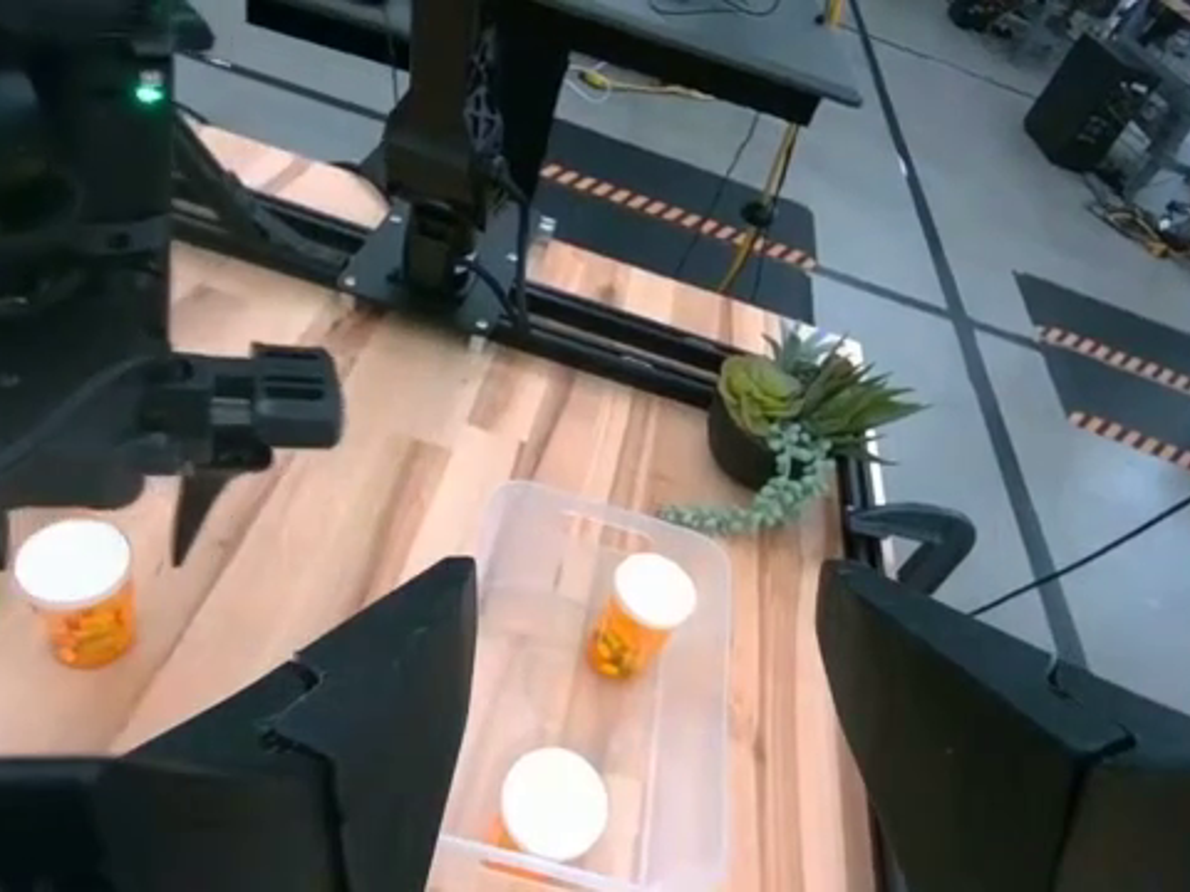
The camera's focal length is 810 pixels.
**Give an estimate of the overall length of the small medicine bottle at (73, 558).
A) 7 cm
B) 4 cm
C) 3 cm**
A

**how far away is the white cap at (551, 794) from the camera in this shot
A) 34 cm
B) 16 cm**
A

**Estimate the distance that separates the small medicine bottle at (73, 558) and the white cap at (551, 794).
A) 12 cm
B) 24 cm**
B

